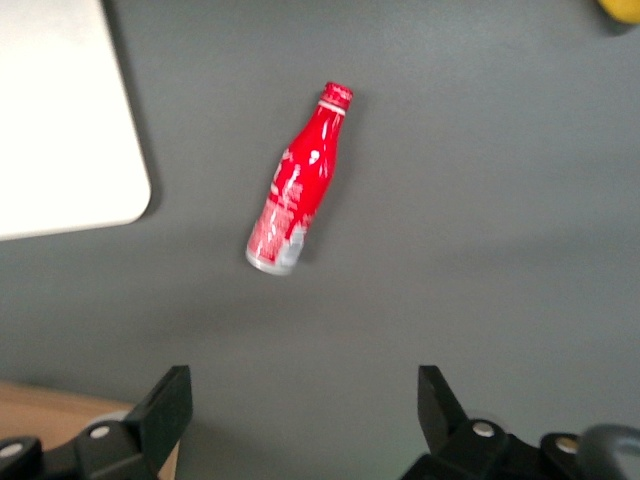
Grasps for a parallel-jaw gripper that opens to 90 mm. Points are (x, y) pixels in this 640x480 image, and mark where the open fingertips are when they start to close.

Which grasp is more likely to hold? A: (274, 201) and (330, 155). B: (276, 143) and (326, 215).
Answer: B

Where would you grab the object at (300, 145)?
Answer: [[267, 164], [335, 193]]

